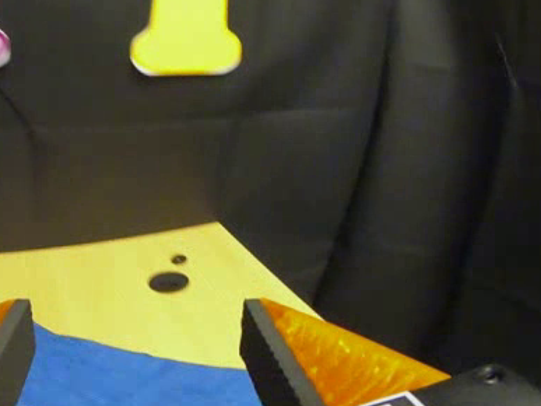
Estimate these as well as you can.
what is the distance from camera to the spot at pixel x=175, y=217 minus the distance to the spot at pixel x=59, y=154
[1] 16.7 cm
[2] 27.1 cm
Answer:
1
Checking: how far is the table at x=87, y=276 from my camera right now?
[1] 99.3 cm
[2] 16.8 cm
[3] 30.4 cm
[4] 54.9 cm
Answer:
4
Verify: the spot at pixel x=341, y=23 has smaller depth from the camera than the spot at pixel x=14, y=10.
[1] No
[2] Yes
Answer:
1
